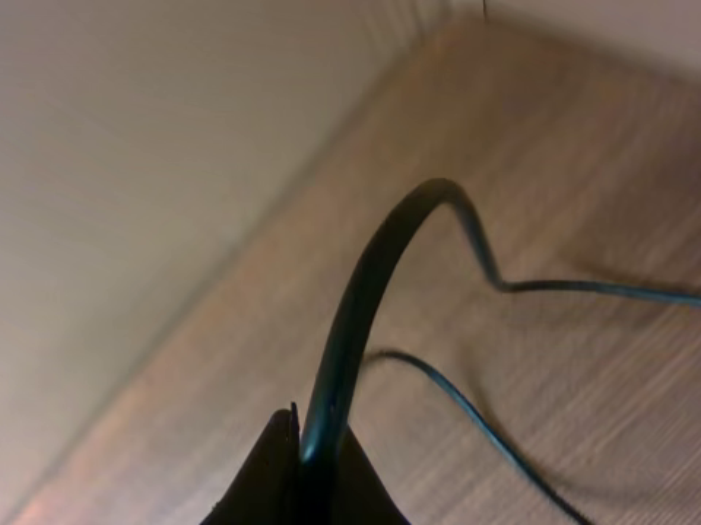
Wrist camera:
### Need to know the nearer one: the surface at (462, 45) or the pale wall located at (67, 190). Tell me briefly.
Should be the pale wall located at (67, 190).

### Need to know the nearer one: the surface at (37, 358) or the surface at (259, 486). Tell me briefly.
Should be the surface at (259, 486).

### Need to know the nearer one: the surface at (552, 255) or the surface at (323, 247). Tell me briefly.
Should be the surface at (552, 255).

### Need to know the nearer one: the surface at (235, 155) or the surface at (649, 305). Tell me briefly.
Should be the surface at (649, 305).

